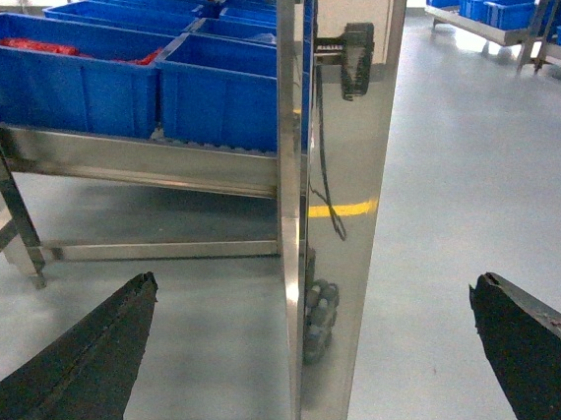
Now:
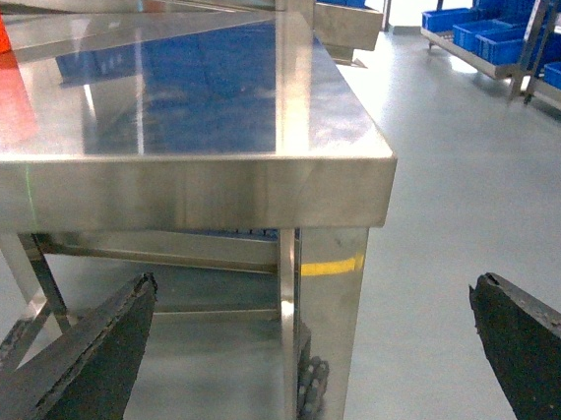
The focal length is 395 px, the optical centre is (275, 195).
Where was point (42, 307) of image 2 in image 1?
[8, 223]
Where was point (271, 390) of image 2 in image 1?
[269, 322]
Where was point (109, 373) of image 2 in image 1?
on the gripper
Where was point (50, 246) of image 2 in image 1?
[18, 162]
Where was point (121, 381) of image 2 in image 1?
on the gripper
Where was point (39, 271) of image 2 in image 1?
[5, 183]
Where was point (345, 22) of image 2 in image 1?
out of view
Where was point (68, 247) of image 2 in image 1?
[41, 165]
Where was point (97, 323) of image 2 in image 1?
on the gripper
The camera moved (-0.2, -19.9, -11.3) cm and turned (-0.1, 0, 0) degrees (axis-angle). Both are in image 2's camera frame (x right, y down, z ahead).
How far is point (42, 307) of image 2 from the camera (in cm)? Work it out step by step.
Match in image 1: (8, 223)
Lens distortion: small
Corrected for the turn = (8, 223) rotated by (0.1, 0, 0) degrees = (8, 222)
Disparity in y = 222 − 307 = -85 px
Pixels from centre = 222 − 195 = 27 px
Depth = (focal length × move down − pixels from centre × move ahead) / disparity = (395 × (-19.9) − 27 × (-11.3)) / (-85) = (-7860.5 − (-305.1)) / (-85) = -7555.4 / (-85) = 88.9 cm
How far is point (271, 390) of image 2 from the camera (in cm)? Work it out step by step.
Match in image 1: (269, 322)
Lens distortion: small
Corrected for the turn = (269, 322) rotated by (0.1, 0, 0) degrees = (269, 321)
Disparity in y = 321 − 390 = -69 px
Pixels from centre = 321 − 195 = 126 px
Depth = (focal length × move down − pixels from centre × move ahead) / disparity = (395 × (-19.9) − 126 × (-11.3)) / (-69) = (-7860.5 − (-1423.8)) / (-69) = -6436.7 / (-69) = 93.3 cm
